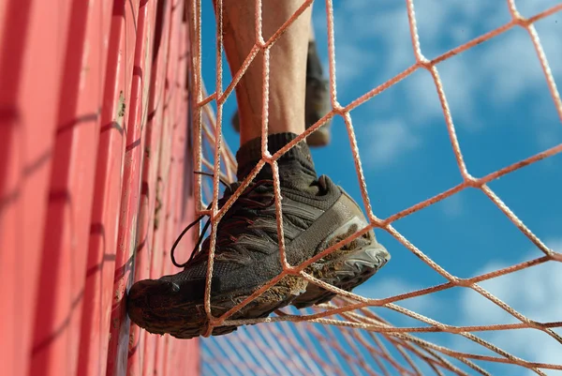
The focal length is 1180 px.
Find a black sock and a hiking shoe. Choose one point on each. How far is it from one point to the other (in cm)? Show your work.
Black sock: pixel (285, 161), depth ≈ 132.9 cm
Hiking shoe: pixel (262, 257), depth ≈ 124.1 cm
Gap in the image plane ≈ 10.5 cm
Depth gap = 132.9 - 124.1 = 8.8 cm
Distance = sqrt(gap in the image plane^2 + depth gap^2) = sqrt(10.5^2 + 8.8^2) = 13.7 cm
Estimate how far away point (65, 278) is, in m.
1.007
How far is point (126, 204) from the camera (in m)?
1.218
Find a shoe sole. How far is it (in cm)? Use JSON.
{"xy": [273, 297], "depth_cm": 122.9}
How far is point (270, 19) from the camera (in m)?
1.349
